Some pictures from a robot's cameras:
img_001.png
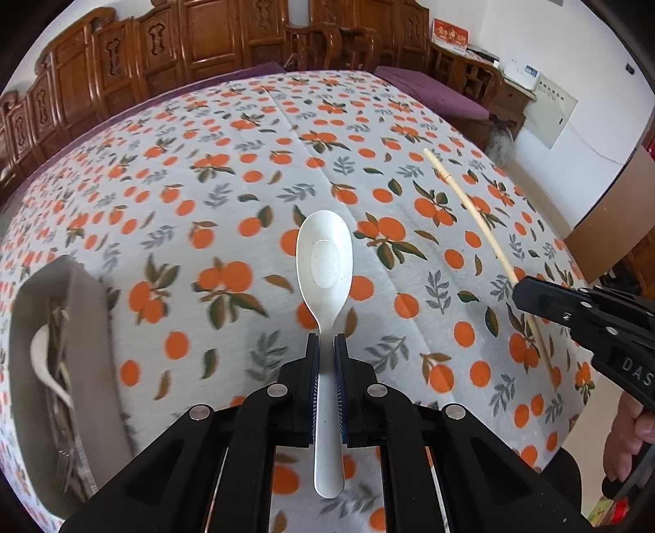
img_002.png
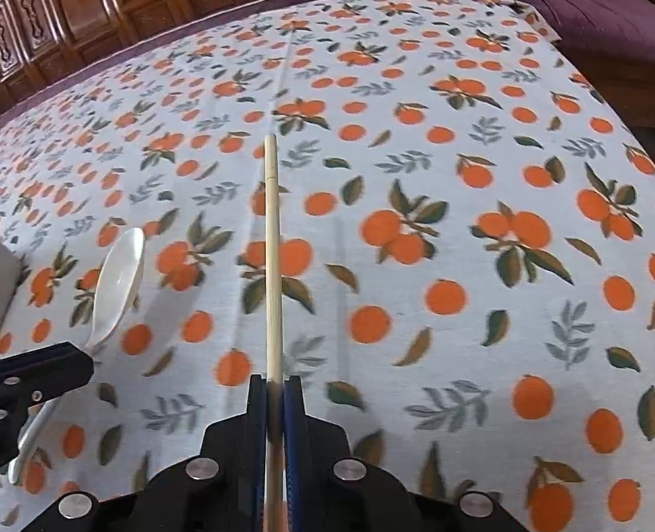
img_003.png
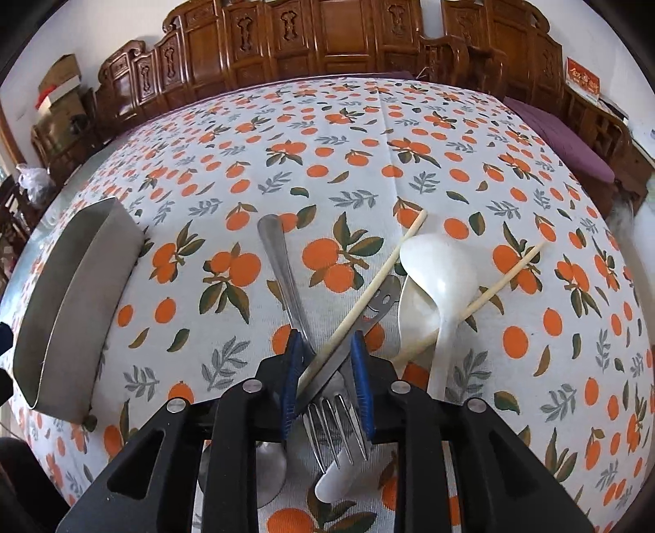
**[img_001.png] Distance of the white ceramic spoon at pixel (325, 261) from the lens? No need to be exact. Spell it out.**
One hundred forty-two millimetres.

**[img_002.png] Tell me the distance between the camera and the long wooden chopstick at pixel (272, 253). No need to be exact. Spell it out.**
One hundred forty-eight millimetres.

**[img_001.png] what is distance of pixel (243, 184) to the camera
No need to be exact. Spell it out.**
Two hundred thirty-four millimetres.

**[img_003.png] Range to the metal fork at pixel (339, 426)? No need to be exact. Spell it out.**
One hundred eleven millimetres.

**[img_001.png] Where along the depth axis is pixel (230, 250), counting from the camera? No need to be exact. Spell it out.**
One hundred ninety-four millimetres.

